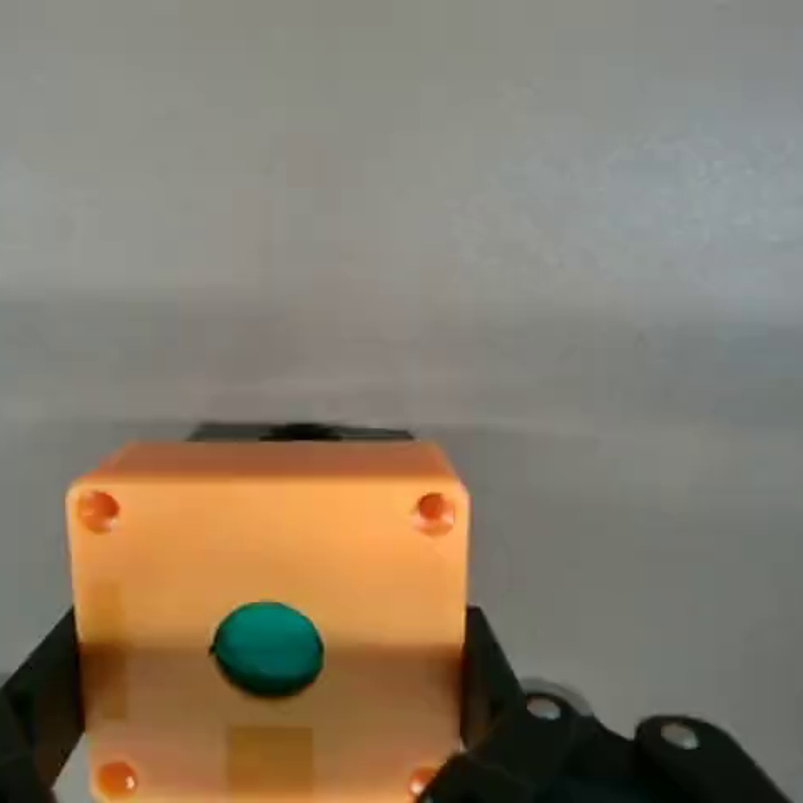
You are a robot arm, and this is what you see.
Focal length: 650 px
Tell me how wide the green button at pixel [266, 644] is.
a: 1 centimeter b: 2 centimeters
b: 2 centimeters
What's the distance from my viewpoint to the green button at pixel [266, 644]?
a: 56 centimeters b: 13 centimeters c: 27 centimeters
b: 13 centimeters
